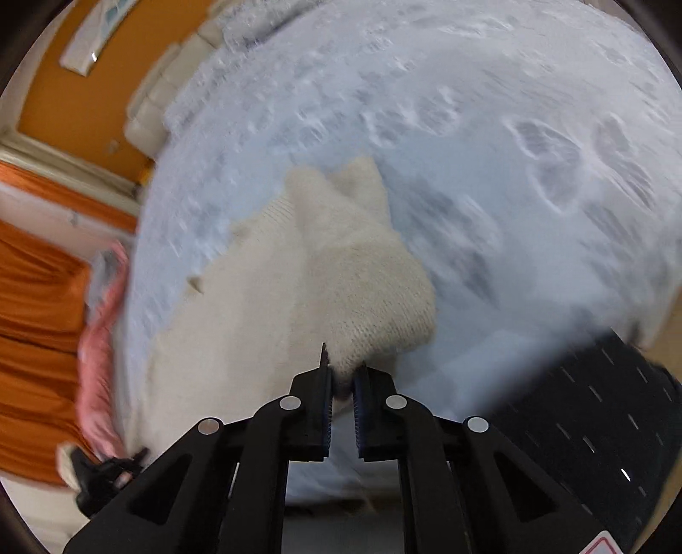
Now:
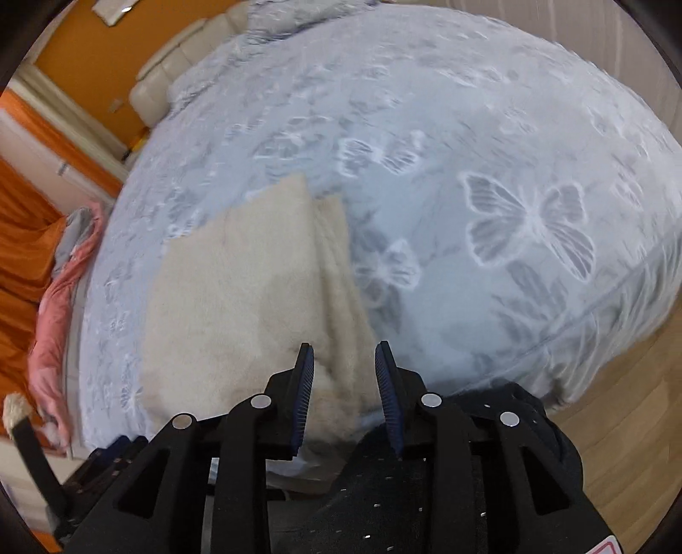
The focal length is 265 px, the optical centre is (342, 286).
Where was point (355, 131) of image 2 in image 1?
[378, 102]
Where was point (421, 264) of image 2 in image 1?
[499, 224]
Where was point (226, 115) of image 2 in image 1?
[230, 124]
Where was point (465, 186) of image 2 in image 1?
[515, 134]
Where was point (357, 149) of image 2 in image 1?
[387, 118]
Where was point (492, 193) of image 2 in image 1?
[544, 136]
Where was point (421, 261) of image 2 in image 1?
[498, 220]
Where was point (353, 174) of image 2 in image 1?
[392, 143]
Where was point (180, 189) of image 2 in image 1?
[201, 207]
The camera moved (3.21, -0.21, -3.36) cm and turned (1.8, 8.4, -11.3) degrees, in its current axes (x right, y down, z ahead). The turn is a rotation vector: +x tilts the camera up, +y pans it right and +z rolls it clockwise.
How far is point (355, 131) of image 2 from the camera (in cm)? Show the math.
Same point in image 1: (378, 102)
Lens distortion: too large to triangulate
Estimated depth ≈ 33.6 cm
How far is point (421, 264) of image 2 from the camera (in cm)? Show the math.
Same point in image 1: (499, 224)
Lens distortion: too large to triangulate
Estimated depth ≈ 22.8 cm
